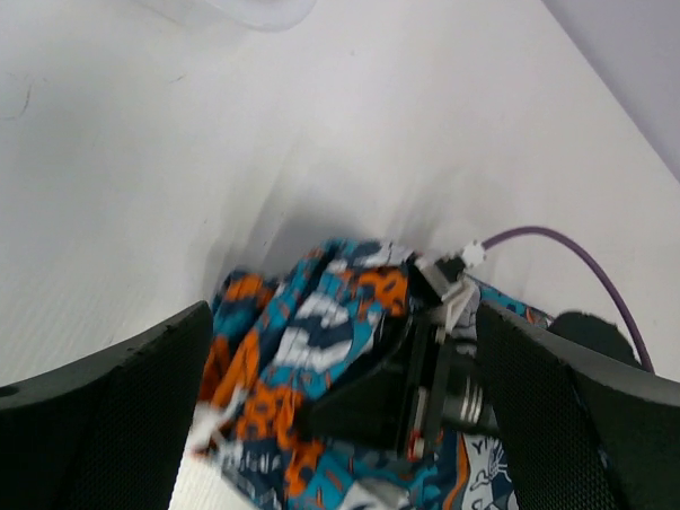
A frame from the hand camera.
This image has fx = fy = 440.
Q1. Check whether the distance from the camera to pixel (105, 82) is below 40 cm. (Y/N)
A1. Y

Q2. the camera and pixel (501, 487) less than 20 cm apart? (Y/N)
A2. N

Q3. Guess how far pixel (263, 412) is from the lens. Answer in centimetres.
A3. It's roughly 27.8 cm from the lens.

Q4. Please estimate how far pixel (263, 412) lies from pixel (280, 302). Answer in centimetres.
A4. Around 7.0 cm.

